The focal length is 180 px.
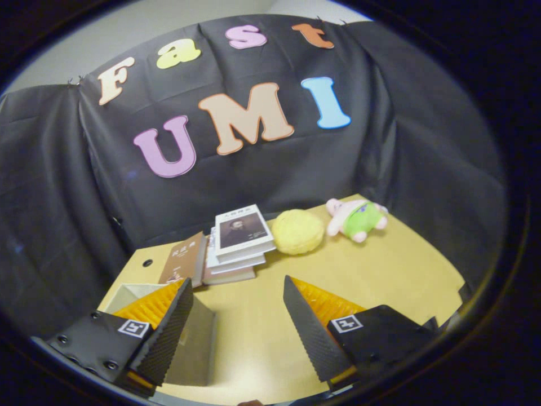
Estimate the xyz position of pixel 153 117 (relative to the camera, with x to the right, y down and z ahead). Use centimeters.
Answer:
(-57.0, -51.8, 71.0)

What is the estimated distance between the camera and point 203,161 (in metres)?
0.845

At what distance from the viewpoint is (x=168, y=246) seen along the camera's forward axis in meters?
0.788

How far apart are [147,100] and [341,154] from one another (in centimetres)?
105.4

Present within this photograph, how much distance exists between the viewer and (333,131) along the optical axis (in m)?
0.822

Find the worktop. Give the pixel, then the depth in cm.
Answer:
(381, 270), 42.3 cm

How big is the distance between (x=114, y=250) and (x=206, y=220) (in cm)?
60.4

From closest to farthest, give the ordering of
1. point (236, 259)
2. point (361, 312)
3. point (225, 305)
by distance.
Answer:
point (361, 312)
point (225, 305)
point (236, 259)

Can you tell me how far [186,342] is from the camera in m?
0.203

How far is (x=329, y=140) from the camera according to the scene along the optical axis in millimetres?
838

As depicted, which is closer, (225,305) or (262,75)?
(225,305)

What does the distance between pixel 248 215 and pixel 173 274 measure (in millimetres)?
363

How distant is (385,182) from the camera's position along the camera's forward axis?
35.08 inches

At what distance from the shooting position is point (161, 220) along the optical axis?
0.921 metres

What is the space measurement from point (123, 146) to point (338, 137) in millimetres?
1155

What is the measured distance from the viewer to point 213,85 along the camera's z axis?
0.686m

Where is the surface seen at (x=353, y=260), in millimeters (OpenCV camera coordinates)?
(256, 193, 496)

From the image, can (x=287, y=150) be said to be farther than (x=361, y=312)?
Yes
